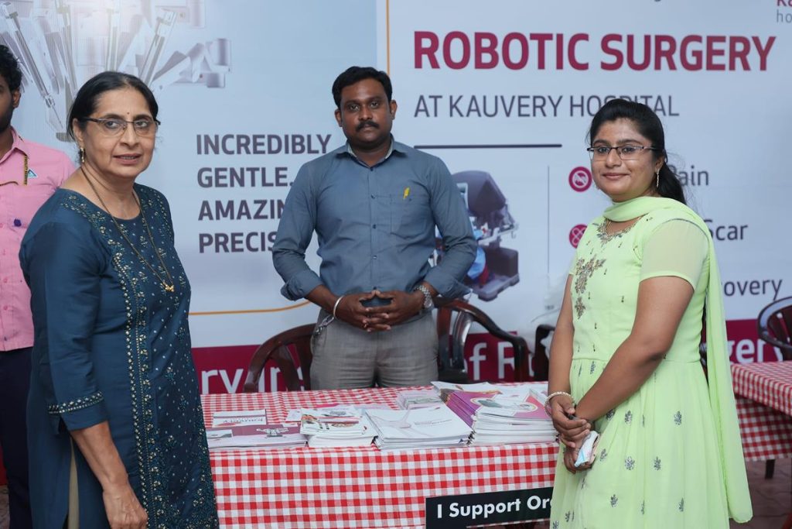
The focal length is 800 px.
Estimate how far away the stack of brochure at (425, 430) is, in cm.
214.3
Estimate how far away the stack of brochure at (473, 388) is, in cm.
252.9
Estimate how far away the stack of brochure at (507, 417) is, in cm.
214.3
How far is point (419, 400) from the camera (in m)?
2.482
